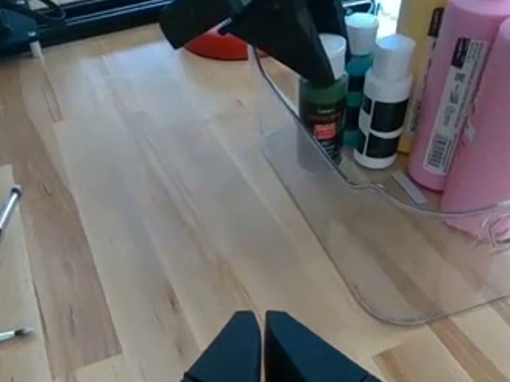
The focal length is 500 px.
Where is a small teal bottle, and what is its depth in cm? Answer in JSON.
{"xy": [362, 22], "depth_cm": 37.6}
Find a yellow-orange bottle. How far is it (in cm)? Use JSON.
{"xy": [415, 10], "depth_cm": 34.7}
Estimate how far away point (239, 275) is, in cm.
34.6
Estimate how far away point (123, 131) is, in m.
0.475
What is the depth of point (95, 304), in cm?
33.6
